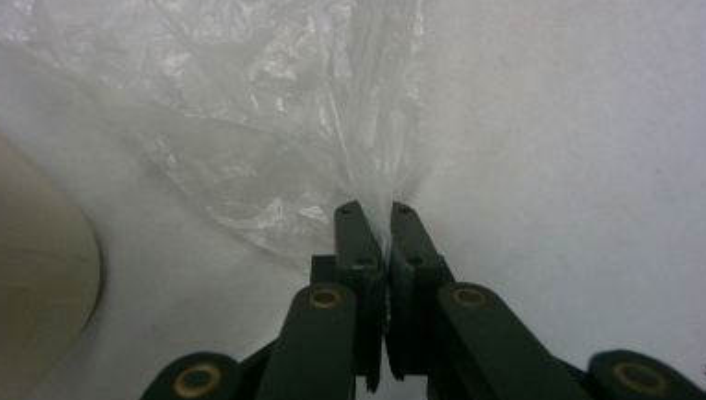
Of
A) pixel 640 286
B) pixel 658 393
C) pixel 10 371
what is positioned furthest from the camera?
pixel 640 286

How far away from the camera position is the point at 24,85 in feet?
0.398

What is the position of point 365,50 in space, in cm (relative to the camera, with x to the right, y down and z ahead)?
(0.3, -4.0, 10.8)

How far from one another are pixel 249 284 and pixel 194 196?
29 mm

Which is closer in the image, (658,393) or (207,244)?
(658,393)

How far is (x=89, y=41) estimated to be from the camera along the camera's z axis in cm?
11.7

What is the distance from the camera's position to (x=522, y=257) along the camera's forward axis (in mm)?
113

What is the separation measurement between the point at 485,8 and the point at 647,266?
9.1 cm

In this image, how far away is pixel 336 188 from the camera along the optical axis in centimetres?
10.0

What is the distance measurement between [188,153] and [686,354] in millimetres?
141

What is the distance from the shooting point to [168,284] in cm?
10.9

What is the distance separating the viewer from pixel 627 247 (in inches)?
4.48

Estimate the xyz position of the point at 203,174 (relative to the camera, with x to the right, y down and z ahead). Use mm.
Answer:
(-38, -6, 99)

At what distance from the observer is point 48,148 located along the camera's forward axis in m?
0.117

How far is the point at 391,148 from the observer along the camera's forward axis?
10.3 centimetres

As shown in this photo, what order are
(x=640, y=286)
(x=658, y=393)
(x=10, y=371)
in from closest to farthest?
(x=658, y=393) < (x=10, y=371) < (x=640, y=286)

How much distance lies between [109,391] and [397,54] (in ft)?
0.391

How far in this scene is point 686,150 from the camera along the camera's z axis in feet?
0.395

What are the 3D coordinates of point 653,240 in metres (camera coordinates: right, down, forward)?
(0.084, 0.011, 0.114)

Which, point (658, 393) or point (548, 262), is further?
point (548, 262)

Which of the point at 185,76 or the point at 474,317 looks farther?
the point at 185,76

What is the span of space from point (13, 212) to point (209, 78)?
54 millimetres

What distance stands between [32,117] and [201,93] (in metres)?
0.062
